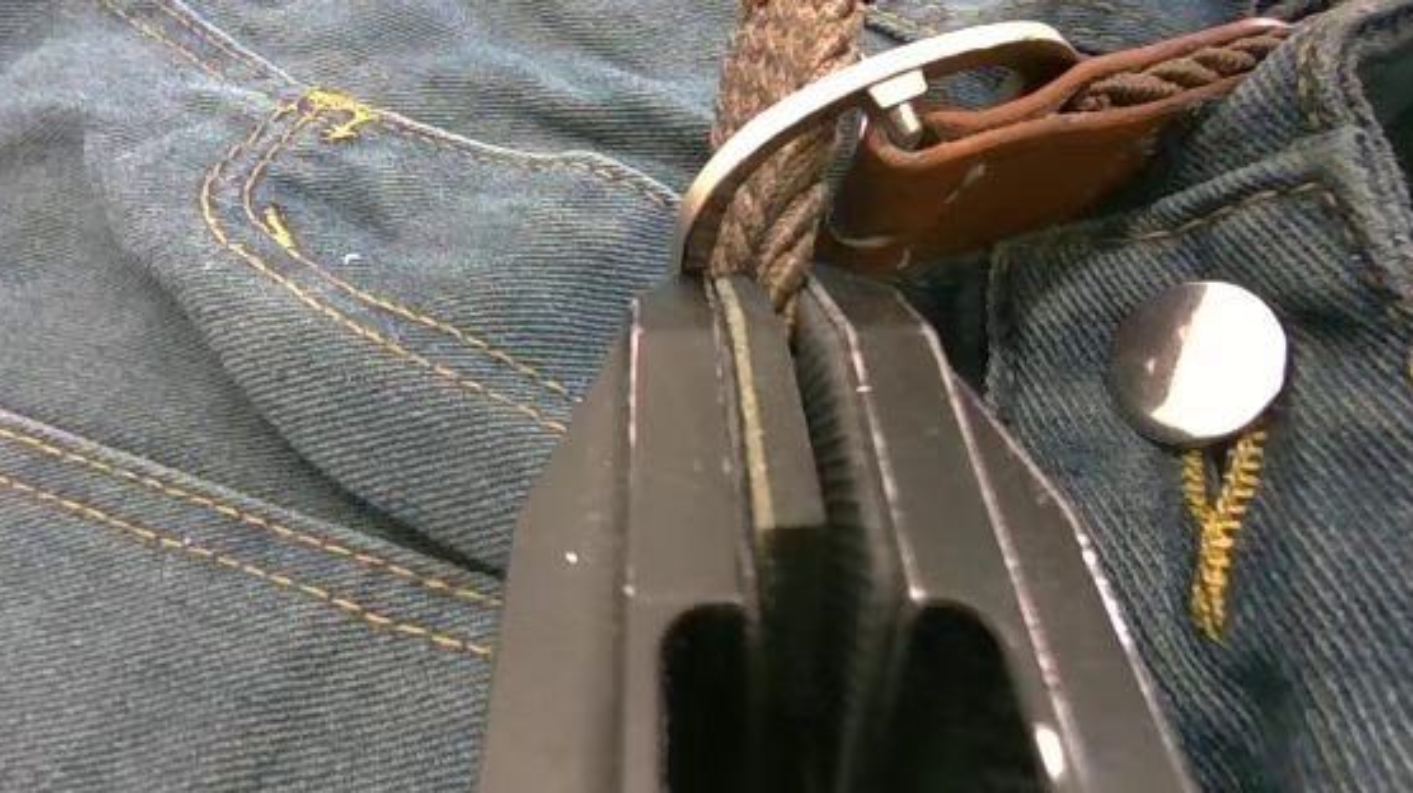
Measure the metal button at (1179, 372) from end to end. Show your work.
Real size ≈ 1.5 cm
Edges: (1116, 404), (1280, 323)
Size in pixels = √((1280 - 1116)² + (404 - 323)²) = 183 px
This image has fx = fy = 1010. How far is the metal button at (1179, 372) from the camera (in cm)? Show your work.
Depth = focal length · real size / size in pixels = 1010 · 1.5 / 183 = 8.3 cm
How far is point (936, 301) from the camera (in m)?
0.112
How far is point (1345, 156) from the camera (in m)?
0.082
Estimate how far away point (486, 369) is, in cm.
12.6
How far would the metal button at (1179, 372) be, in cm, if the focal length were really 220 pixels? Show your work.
Depth = focal length · real size / size in pixels = 220 · 1.5 / 183 = 1.8 cm
